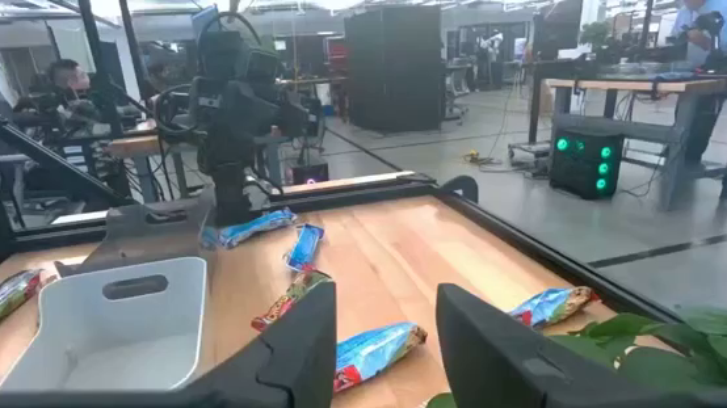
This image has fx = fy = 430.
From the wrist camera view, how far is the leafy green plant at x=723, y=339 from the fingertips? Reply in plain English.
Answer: About 14.7 cm from the leafy green plant at x=723, y=339.
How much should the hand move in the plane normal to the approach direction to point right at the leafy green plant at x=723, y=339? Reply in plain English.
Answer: To center the leafy green plant at x=723, y=339 on the tool axis, the gripper moves 13.4 cm to the right and 4.0 cm down.
